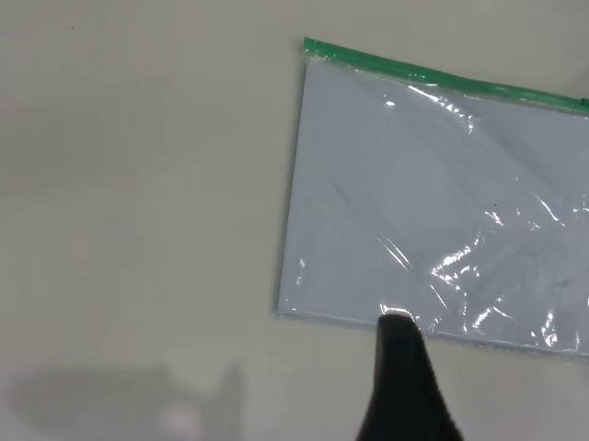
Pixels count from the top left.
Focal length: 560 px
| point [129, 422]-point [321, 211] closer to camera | point [129, 422] |
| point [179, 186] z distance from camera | 43 cm |
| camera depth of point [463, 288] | 46 cm |
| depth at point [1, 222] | 39 cm |
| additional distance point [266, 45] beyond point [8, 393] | 11 cm |
